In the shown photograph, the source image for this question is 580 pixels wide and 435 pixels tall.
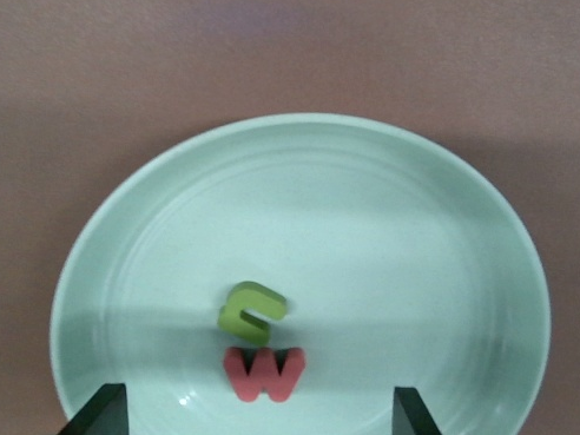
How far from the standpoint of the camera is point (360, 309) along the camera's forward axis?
0.199 meters

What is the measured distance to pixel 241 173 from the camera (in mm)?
177

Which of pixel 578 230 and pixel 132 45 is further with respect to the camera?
pixel 578 230

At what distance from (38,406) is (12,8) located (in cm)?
17.0

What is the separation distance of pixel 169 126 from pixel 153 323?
84mm

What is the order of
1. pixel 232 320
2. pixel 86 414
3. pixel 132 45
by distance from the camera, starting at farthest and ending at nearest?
pixel 232 320 > pixel 132 45 > pixel 86 414

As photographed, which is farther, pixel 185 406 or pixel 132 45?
pixel 185 406

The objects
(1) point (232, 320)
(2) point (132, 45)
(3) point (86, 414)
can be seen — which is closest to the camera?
(3) point (86, 414)

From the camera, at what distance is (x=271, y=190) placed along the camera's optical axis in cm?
18.2

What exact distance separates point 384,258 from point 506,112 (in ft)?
0.250

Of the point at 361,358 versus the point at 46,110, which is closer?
the point at 46,110

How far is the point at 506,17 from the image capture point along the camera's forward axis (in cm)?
17.3

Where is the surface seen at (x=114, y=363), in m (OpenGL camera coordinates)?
(-0.075, -0.063, -0.193)

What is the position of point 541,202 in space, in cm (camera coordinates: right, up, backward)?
(10.8, 0.7, -19.3)

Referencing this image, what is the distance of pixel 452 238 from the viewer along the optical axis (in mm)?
188

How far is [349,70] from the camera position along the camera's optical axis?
0.176 meters

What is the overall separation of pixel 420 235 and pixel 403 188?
2.3 centimetres

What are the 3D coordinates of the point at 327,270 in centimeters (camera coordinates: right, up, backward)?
(1.6, -2.3, -19.4)

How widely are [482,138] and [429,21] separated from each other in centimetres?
5.0

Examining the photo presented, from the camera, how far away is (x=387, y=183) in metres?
0.180

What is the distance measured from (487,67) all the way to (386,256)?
0.277 feet

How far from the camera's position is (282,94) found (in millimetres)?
177

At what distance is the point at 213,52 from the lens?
17.2 cm
